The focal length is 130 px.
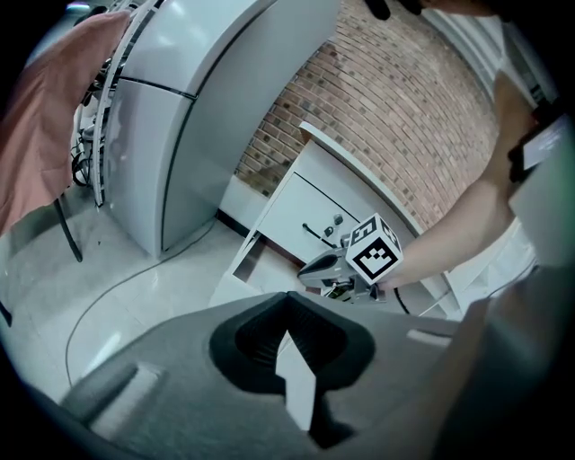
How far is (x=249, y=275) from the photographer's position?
437 mm

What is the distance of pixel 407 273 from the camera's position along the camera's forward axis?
0.561ft

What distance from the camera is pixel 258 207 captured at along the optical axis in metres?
0.90

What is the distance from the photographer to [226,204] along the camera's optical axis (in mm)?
906

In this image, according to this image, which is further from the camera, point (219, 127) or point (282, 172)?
point (282, 172)

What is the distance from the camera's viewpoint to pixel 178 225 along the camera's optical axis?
55.0 centimetres

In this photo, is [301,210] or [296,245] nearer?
[301,210]

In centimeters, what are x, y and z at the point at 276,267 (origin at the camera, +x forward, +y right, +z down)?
(52.6, -4.6, 15.8)

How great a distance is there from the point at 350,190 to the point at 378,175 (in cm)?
65.2

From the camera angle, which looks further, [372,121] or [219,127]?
[372,121]

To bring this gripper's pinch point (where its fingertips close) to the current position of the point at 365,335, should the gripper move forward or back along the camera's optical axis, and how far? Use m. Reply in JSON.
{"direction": "back", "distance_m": 0.063}

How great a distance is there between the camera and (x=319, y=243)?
1.193ft

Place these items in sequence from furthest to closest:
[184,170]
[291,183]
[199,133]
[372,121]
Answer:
[372,121]
[184,170]
[199,133]
[291,183]

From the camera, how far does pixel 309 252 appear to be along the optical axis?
15.05 inches

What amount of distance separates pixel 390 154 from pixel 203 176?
3.420ft

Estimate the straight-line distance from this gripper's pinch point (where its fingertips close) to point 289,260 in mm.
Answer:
487

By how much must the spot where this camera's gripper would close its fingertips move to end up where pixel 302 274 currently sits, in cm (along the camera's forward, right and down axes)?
(16.2, 2.2, 4.4)

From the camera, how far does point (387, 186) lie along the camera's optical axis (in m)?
0.74

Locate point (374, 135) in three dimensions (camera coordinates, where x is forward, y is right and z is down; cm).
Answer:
(63.0, 51.2, -55.0)

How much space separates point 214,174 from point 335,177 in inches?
23.29

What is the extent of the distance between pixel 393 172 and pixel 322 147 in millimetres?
766

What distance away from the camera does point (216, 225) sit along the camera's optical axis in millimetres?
902

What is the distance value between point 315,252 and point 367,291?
0.20 metres

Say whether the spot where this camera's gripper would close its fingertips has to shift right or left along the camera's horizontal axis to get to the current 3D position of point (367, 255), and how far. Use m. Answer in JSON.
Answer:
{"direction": "right", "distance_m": 0.103}

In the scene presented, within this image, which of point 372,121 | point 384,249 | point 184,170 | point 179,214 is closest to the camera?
point 384,249

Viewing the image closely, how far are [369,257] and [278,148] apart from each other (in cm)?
80.5

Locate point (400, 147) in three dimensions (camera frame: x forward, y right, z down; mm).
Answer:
(625, 700, -499)
